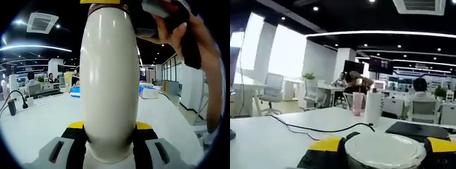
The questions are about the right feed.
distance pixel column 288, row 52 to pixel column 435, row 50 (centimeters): 590.2
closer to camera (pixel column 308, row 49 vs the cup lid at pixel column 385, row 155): cup lid at pixel column 385, row 155
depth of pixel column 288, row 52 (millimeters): 5170
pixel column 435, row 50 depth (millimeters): 4596
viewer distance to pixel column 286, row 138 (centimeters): 52.6
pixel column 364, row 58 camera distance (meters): 6.609
